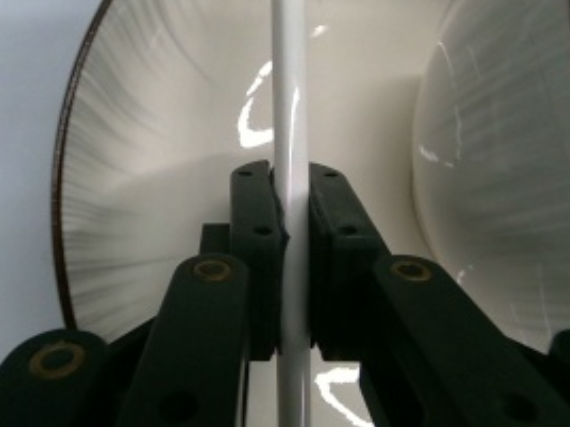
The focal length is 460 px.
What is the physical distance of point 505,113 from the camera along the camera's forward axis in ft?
0.252

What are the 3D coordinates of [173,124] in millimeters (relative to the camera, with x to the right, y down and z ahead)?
(-25, -20, 101)

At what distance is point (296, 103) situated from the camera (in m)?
0.095

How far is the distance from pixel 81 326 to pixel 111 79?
0.045 meters

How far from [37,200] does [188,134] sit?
3.7 cm

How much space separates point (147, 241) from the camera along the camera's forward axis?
92 millimetres

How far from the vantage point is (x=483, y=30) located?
86 mm

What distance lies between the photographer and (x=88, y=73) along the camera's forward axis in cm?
7.7

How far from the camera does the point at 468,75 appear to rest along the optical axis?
8.8 centimetres

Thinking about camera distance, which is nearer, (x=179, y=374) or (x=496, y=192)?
(x=179, y=374)

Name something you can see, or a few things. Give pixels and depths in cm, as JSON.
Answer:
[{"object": "slim white chopstick", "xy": [288, 107], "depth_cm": 9.5}, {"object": "bowl", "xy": [547, 160], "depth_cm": 6.9}, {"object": "round shiny plate", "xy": [154, 139], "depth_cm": 9.6}, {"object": "thin white stick", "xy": [288, 75], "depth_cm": 9.5}]

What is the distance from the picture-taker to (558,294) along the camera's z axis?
0.248 ft

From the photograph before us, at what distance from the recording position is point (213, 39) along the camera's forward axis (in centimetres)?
11.0

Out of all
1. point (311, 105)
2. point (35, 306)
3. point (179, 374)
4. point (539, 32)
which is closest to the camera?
point (179, 374)

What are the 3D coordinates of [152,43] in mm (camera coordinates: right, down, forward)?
(-28, -36, 94)

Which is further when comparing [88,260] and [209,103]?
[209,103]

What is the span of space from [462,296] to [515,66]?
38 millimetres

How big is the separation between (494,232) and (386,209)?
5.0cm
